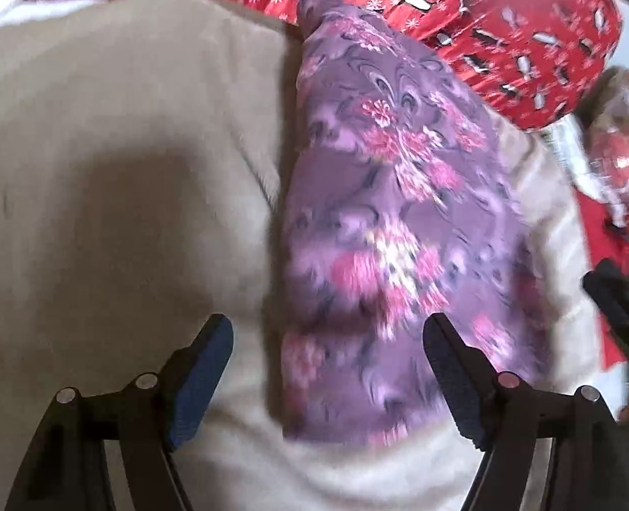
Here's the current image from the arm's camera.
Where in the image do you see a beige fleece blanket, and how far from the camera (in inches)? Write 'can't see it' for anything that's not in the picture.
Answer:
column 107, row 168, 5.3 in
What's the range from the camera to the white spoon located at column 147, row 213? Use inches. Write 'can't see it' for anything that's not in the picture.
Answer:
can't see it
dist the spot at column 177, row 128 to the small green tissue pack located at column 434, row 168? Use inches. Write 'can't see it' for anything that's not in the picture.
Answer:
can't see it
